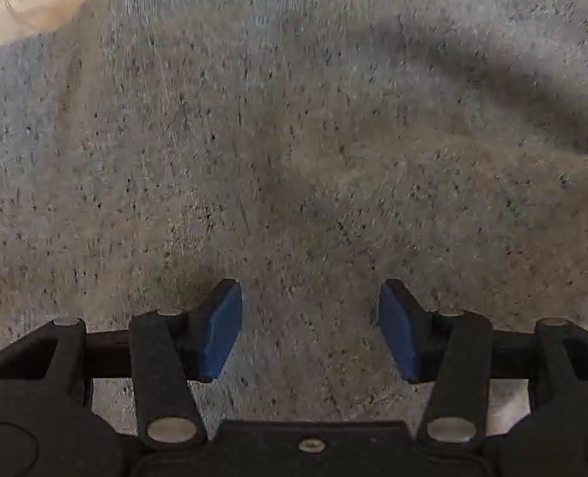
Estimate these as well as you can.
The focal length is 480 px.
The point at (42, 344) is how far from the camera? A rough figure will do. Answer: about 0.09 meters
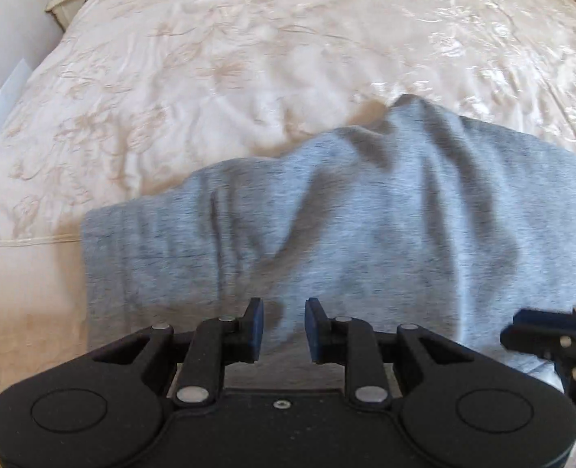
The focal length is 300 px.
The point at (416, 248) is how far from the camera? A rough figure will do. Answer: about 0.23 meters
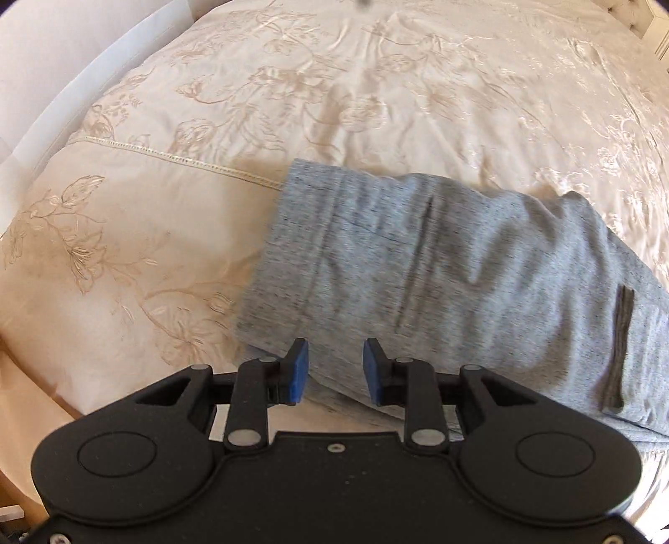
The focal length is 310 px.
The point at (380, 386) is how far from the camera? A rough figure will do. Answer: about 0.10 meters
